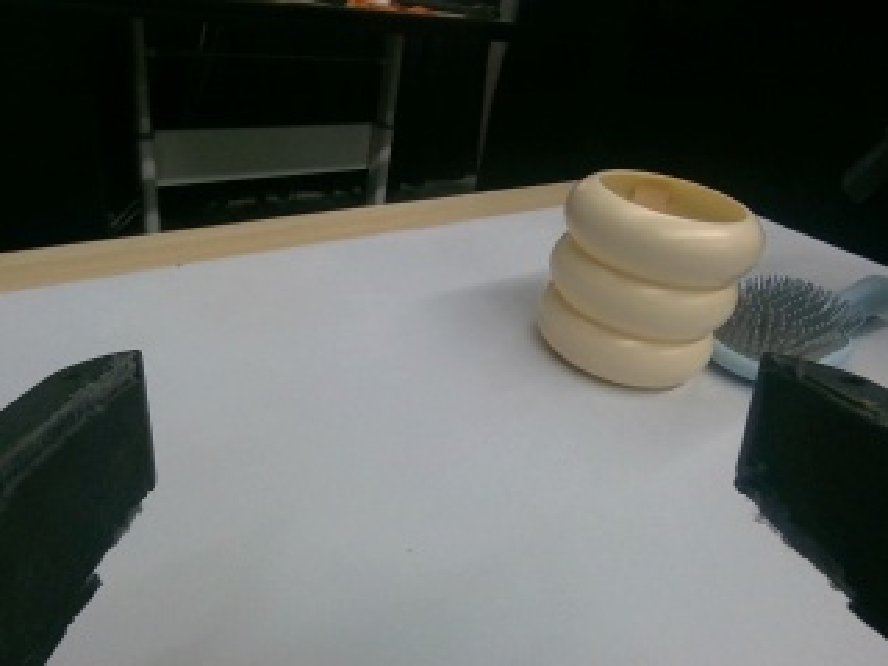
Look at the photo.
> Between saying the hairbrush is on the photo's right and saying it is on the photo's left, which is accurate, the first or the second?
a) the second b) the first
b
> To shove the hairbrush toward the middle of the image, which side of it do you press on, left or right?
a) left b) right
b
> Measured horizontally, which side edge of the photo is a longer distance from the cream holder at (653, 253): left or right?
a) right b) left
b
